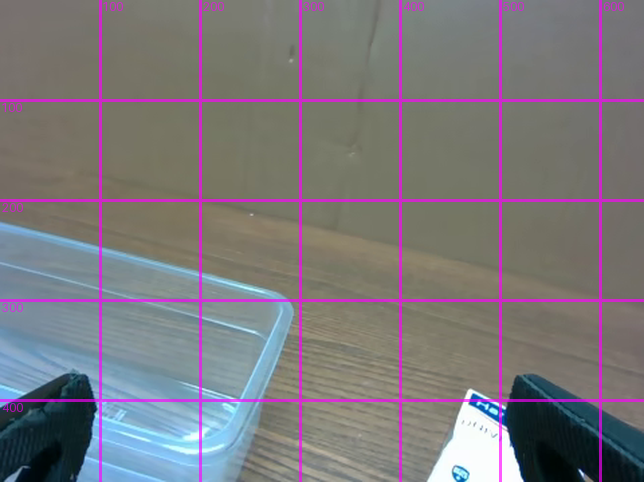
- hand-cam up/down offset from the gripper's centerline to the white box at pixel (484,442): down 16.1 centimeters
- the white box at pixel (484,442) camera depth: 27.5 centimeters
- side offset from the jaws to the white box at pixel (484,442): right 12.1 centimeters
